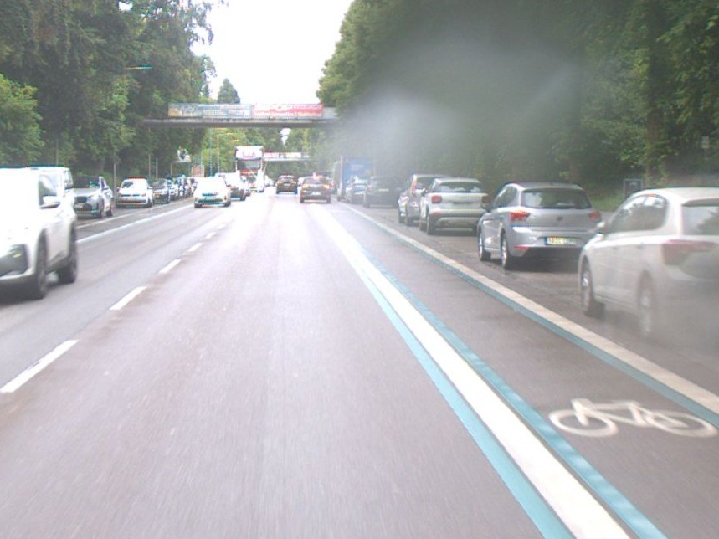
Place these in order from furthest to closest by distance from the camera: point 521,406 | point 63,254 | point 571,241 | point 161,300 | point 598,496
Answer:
point 571,241
point 63,254
point 161,300
point 521,406
point 598,496

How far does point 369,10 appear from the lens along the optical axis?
64769 millimetres

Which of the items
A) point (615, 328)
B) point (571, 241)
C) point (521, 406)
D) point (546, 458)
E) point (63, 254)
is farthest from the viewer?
point (571, 241)

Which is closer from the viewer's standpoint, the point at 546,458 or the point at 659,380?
the point at 546,458

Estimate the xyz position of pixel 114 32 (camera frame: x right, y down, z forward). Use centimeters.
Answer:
(-1153, -1061, 6272)

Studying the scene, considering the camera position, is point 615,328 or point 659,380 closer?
point 659,380

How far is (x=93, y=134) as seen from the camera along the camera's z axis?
6220 centimetres

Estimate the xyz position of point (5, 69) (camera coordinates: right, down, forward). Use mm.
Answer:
(-15772, -8471, 59440)

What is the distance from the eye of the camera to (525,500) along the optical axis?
21.5ft

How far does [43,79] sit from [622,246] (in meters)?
54.0

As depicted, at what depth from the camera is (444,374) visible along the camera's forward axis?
10.8 m

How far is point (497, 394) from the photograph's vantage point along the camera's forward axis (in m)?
9.65

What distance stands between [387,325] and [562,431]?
592 cm

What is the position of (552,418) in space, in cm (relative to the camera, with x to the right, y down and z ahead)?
(125, 91, 884)

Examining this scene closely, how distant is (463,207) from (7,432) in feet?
94.7

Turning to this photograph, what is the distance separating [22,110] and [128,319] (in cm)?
4071

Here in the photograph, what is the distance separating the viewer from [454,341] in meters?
12.7

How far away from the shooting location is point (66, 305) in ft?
53.9

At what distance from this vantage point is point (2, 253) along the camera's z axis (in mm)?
17211

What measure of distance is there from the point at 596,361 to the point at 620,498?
4938 mm

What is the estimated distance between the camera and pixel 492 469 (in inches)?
284

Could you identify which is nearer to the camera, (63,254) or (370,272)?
(63,254)

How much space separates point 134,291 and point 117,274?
358 cm
